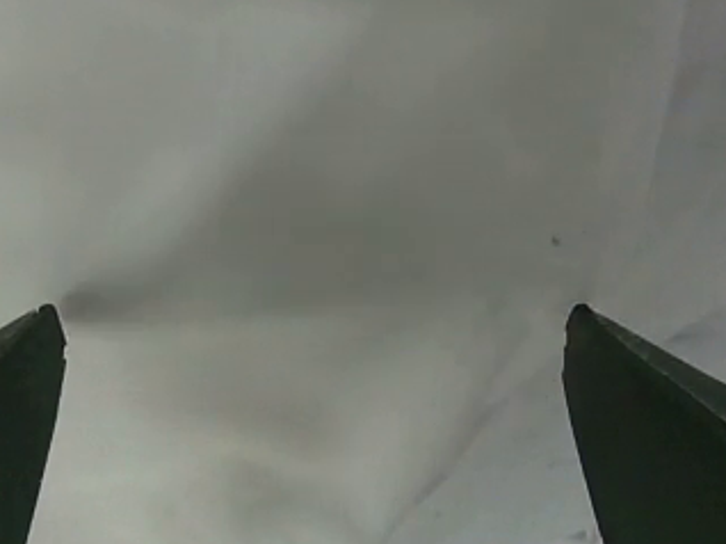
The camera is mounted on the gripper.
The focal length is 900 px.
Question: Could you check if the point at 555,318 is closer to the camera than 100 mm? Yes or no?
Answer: No.

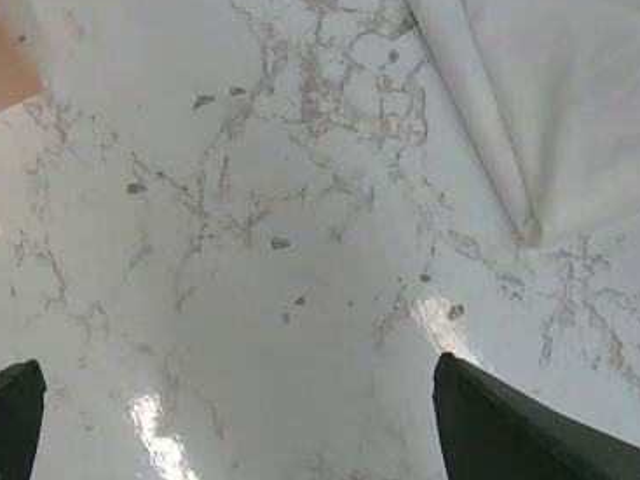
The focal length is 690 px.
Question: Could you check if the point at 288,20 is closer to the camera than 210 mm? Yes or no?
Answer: No.

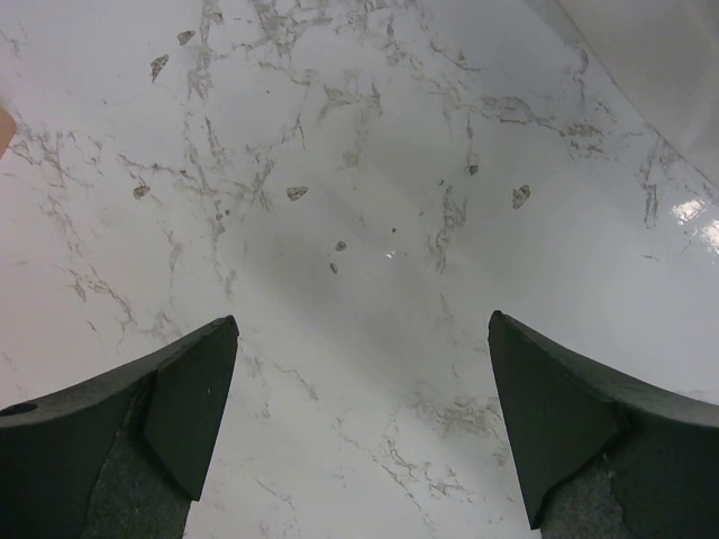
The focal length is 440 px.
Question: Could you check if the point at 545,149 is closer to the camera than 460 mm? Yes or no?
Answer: Yes.

